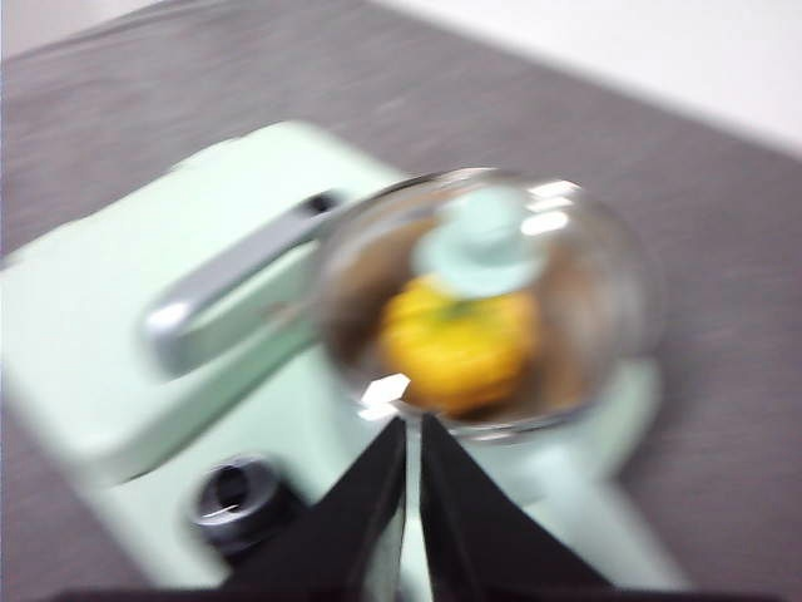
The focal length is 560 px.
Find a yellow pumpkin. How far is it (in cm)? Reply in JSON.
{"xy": [464, 351], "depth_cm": 28.8}
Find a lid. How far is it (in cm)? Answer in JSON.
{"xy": [485, 295], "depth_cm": 23.5}
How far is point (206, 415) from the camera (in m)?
0.306
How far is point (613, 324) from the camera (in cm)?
26.5
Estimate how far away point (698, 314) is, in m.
0.436
